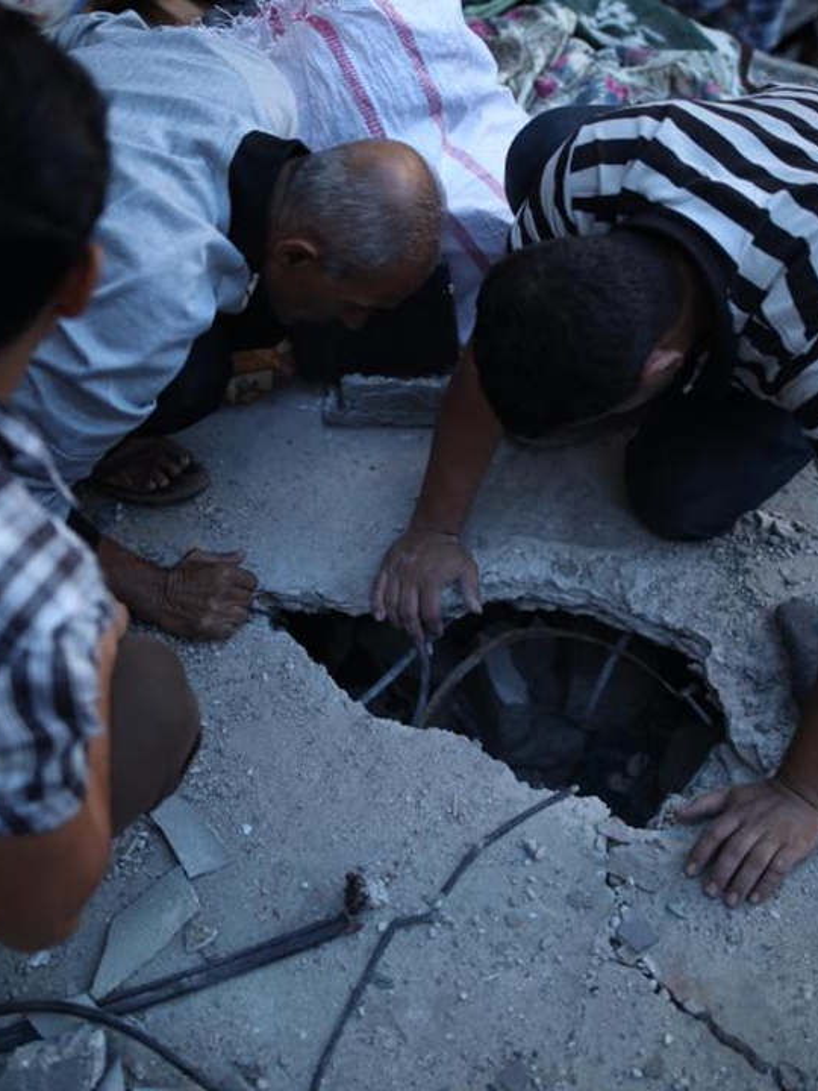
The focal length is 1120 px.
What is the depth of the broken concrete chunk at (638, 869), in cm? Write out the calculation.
Edges: (608, 856), (676, 879)
Real size ~ 13.4 cm
Apparent size = sqrt((676 - 608)**2 + (879 - 856)**2) = 72 px
Distance from the camera = focal length * real size / apparent size = 1120 * 13.4 / 72 = 208.4 cm
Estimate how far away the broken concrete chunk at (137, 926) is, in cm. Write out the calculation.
Edges: (88, 990), (197, 892)
Real size ~ 25.8 cm
Apparent size = sqrt((197 - 88)**2 + (990 - 892)**2) = 147 px
Distance from the camera = focal length * real size / apparent size = 1120 * 25.8 / 147 = 196.6 cm
